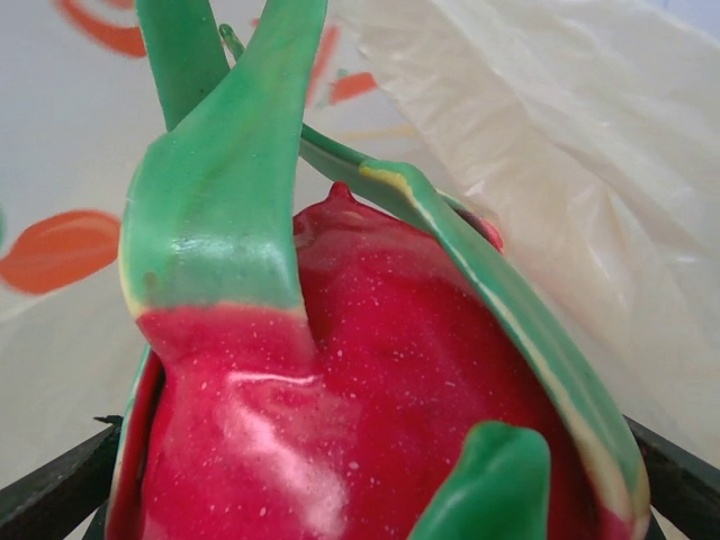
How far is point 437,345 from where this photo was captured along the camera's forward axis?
7.3cm

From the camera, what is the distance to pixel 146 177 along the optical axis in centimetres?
7.3

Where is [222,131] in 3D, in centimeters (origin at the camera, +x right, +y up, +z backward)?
(-2.5, 2.4, -7.6)

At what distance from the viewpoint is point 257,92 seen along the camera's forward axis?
0.08 m

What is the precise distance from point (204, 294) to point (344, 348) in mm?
24

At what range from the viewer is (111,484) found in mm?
77

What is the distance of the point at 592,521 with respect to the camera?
7.3cm

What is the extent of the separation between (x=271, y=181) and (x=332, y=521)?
52 mm

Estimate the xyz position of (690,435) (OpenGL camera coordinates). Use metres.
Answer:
(0.188, -0.095, -0.251)

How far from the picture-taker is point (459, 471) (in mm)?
64

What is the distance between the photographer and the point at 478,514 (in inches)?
2.37

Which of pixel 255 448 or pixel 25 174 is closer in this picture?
pixel 255 448

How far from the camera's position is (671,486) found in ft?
0.22

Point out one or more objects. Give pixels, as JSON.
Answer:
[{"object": "bag", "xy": [551, 158]}]

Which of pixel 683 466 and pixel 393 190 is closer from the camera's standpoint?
pixel 683 466

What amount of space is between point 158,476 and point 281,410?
0.080 feet

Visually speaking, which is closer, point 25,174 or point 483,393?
point 483,393
